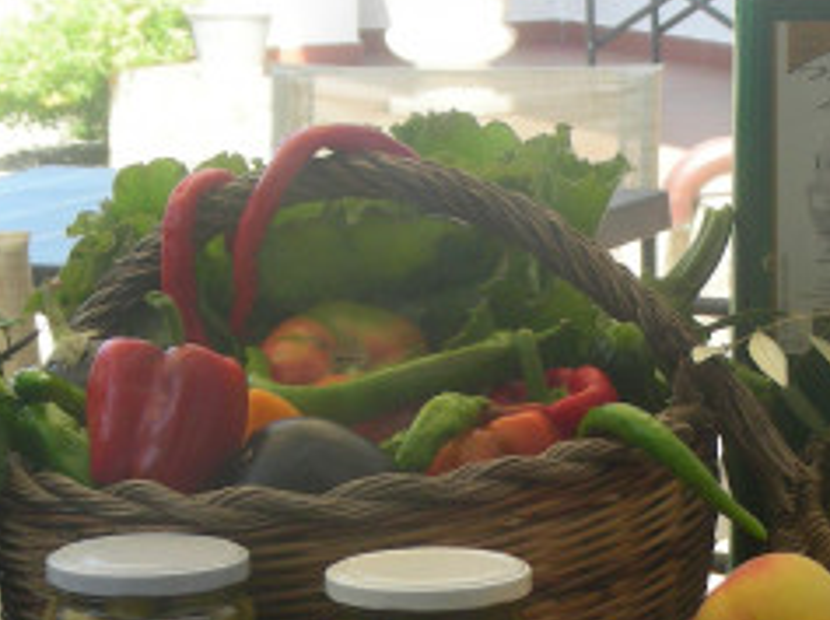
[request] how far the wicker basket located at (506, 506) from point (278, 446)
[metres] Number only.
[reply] 0.111
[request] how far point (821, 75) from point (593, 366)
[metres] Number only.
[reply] 0.235
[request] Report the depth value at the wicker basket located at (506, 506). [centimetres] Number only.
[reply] 179.6
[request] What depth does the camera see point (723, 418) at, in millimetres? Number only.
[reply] 1988
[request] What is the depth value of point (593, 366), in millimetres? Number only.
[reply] 2001
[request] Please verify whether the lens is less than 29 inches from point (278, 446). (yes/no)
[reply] No
